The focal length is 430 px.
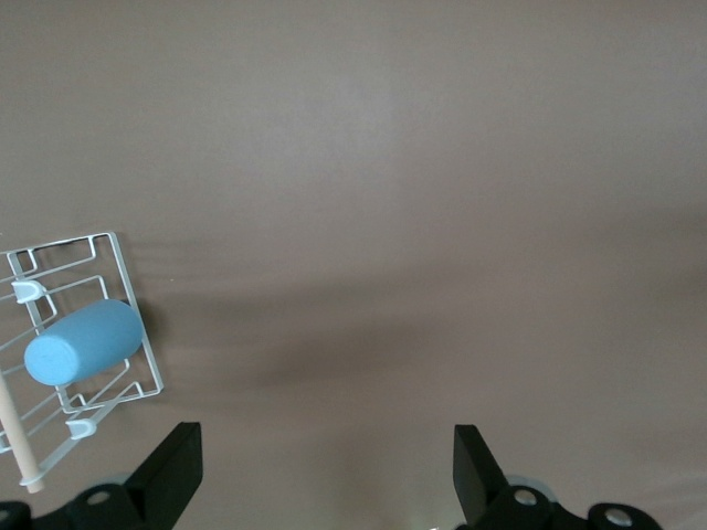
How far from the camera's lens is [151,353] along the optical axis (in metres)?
0.573

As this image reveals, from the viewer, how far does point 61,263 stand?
54.2 cm

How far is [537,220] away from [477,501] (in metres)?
0.518

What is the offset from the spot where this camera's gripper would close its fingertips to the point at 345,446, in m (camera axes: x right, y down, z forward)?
(-0.007, 0.195, 0.457)

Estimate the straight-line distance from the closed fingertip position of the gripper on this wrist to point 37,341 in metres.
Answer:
0.398

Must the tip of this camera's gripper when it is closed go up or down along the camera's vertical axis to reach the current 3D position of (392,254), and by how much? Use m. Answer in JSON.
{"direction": "up", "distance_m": 0.083}

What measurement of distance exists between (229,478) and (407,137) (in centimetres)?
53.9

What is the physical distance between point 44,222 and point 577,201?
69.1 centimetres

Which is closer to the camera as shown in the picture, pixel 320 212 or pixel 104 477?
pixel 320 212

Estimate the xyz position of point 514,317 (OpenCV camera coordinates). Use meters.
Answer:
(0.221, 0.067, 0.600)

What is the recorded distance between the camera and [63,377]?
42.7 centimetres

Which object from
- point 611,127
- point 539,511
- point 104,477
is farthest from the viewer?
point 104,477

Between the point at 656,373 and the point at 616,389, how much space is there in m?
0.064

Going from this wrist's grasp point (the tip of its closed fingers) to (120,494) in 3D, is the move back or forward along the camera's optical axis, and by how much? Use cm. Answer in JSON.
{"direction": "back", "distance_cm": 5.8}

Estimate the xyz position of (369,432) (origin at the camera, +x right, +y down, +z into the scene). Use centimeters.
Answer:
(1.8, 23.5, 61.9)

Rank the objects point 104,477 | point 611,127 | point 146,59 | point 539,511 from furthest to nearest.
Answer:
point 104,477 → point 611,127 → point 146,59 → point 539,511

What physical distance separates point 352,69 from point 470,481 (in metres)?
0.503

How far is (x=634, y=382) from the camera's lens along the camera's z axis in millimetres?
633

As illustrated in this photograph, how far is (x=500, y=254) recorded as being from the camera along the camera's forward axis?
581 mm

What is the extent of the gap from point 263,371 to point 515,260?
378mm

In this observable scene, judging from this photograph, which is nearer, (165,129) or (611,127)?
(165,129)

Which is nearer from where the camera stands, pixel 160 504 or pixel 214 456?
pixel 160 504

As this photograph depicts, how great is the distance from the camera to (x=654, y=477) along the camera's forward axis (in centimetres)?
67.0

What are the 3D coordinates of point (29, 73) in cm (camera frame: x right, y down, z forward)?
(-38.5, -23.1, 50.0)

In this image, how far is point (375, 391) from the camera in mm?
607

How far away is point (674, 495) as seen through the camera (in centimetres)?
67.9

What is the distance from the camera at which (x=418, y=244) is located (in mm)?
571
